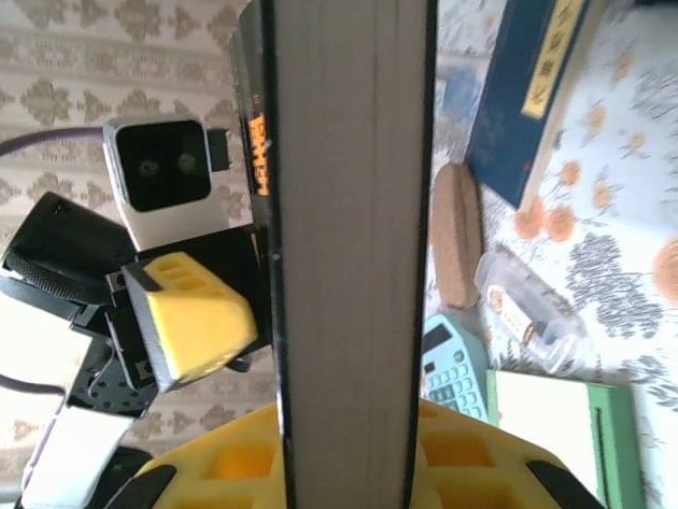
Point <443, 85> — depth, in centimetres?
53.2 centimetres
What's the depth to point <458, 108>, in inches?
19.4 inches
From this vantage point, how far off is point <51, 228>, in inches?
9.4 inches
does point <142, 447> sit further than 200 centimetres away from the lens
no
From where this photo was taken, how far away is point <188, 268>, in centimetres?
17.5 centimetres
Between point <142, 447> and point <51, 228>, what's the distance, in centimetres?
59.5 centimetres
